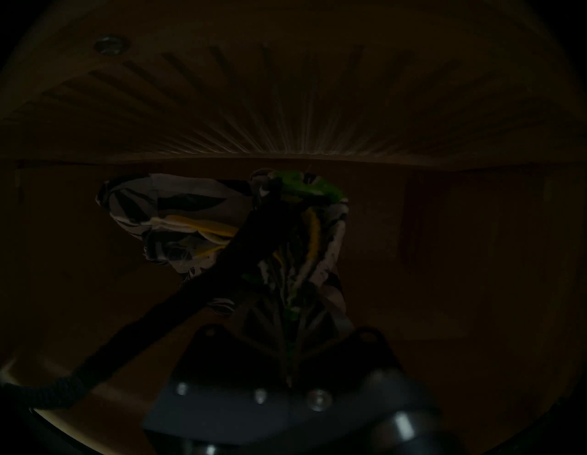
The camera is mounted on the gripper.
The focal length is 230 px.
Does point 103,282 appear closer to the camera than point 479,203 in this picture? No
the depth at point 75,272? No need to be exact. Around 19 centimetres
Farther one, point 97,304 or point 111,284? Point 111,284
